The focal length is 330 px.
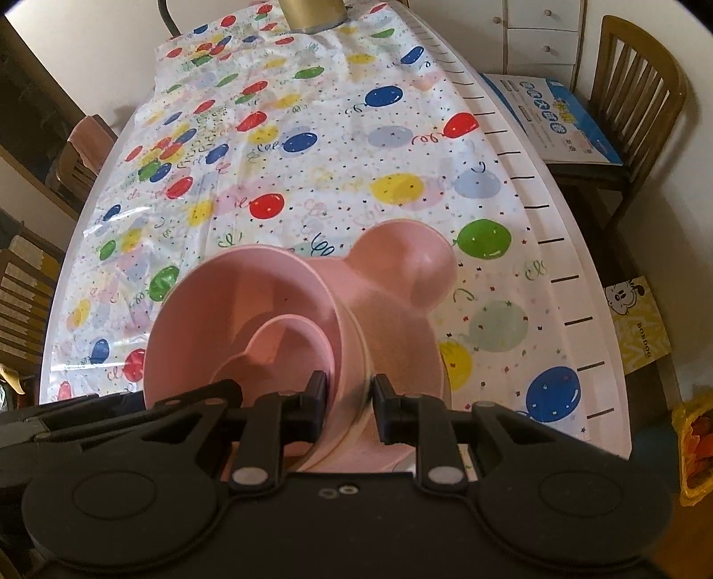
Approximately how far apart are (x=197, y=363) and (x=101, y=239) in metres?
0.469

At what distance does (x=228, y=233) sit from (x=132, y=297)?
160 millimetres

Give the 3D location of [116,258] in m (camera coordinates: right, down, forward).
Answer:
(-0.350, -0.067, 0.405)

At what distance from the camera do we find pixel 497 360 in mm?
229

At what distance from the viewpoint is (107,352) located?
13.25 inches

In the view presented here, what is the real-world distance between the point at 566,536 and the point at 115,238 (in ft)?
1.912

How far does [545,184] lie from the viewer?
0.276m

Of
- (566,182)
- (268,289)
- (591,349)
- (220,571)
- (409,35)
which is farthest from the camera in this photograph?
(566,182)

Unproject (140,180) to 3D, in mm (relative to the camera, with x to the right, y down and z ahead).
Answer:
(-373, -219, 475)

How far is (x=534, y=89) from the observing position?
0.724m

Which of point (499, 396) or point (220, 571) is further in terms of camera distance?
point (499, 396)

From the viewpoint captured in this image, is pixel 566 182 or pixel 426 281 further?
pixel 566 182

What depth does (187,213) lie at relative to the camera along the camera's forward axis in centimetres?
38.9

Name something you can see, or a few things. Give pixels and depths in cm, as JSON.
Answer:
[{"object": "plate", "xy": [410, 267], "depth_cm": 22.7}, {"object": "blue box", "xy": [557, 115], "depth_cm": 66.7}]

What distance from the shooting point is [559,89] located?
2.333 feet

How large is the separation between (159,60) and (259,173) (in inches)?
30.84

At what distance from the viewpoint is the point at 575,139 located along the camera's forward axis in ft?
2.053

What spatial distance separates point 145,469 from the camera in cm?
5.1
